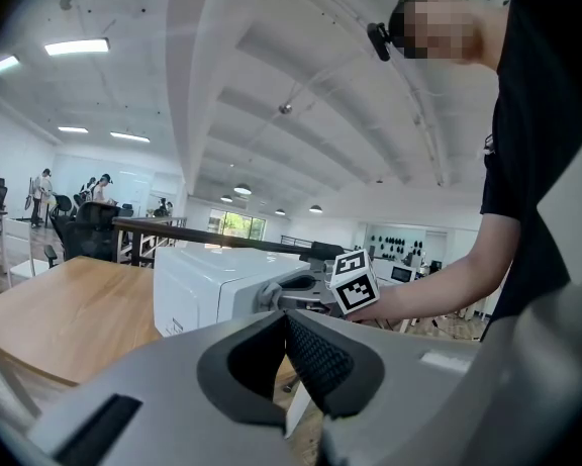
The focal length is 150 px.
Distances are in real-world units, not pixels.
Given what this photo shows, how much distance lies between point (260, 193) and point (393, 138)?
465.7cm

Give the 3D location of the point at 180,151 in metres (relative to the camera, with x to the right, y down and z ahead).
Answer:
(-1.882, -1.406, 2.065)

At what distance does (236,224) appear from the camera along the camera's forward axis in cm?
549.7

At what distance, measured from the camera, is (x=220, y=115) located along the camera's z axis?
2897 millimetres

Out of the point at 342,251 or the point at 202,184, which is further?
the point at 202,184

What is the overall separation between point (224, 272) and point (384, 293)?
1.001 feet

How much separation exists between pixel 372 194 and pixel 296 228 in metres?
3.169

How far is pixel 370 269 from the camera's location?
221 mm

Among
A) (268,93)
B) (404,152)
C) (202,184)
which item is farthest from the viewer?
(202,184)

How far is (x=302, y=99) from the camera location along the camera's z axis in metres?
2.321

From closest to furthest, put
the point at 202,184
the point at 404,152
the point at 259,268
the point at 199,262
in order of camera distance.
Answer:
the point at 199,262
the point at 259,268
the point at 404,152
the point at 202,184

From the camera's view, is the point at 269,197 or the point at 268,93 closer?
the point at 268,93

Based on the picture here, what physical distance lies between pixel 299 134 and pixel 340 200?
3161 millimetres

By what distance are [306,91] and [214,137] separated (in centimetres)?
283.6

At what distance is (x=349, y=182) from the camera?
556.7 centimetres

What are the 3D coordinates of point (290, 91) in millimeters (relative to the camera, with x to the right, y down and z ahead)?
(8, -2604, 2202)

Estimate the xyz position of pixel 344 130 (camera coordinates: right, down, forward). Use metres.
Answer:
(1.243, -2.369, 3.058)

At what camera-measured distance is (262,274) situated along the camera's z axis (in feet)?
1.078

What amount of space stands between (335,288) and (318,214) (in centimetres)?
606.7

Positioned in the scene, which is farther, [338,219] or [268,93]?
[338,219]

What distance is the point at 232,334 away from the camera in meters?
0.064

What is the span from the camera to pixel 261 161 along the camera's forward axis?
184.17 inches

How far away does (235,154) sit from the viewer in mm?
4409
